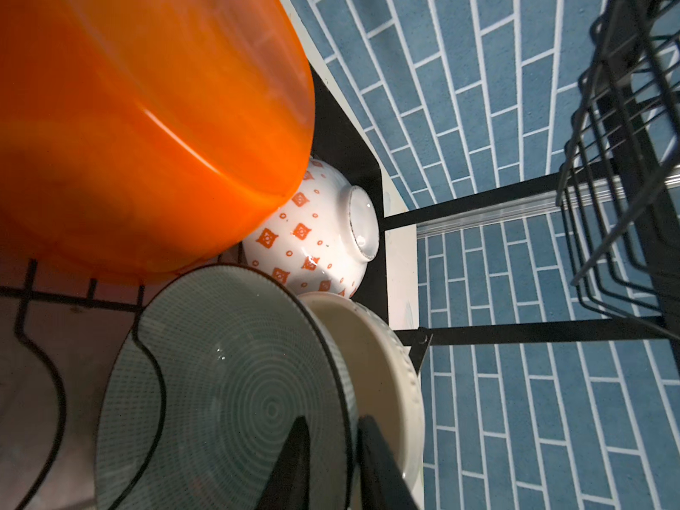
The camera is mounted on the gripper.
Question: Report the depth value at the orange bowl at [92, 132]. Use cm. Format: JSON
Answer: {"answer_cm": 6}

Question: If I want the fingers aimed exactly at the orange bowl at [92, 132], how do I shift them without going forward (cm)? Format: JSON Positive means right and up.
Answer: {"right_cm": -5, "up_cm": 8}

Question: How far forward must the end effector still travel before its fingertips draw even with the orange-dotted white bowl at [309, 238] (cm)? Format: JSON
Answer: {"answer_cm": 10}

Question: Determine whether the cream bowl at [375, 375] or the pale green bowl at [225, 398] is closer to the gripper's fingertip. Format: JSON
Answer: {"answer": "cream bowl"}

Question: The orange-dotted white bowl at [309, 238] right of the gripper? Format: JSON
Answer: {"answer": false}

